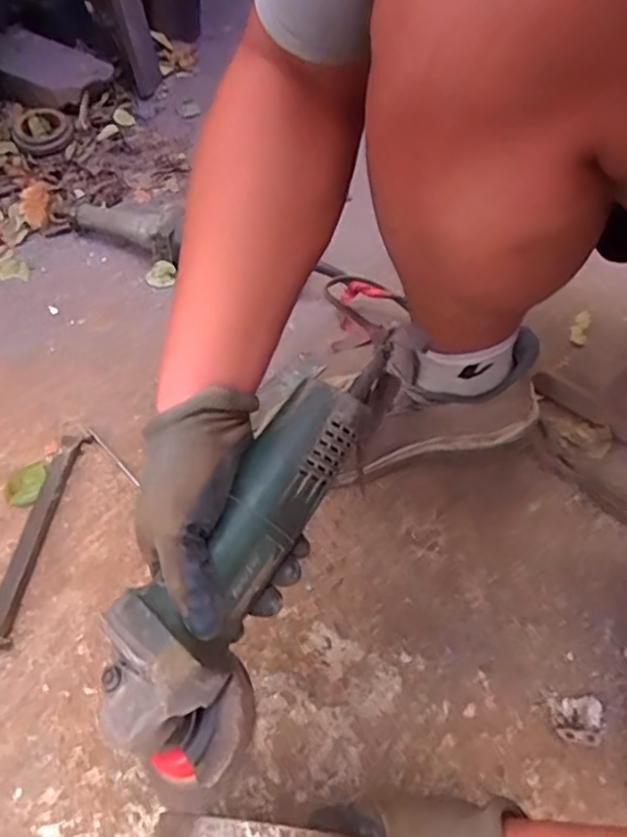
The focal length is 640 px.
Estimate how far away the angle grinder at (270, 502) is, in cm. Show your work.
Edge pixels: (384, 336), (221, 777)
Physical size ≈ 30.8 cm
Size in the image = √((384 - 221)² + (777 - 336)²) = 470 px
Distance from the camera = focal length × physical size / size in the image = 640 × 30.8 / 470 = 41.9 cm
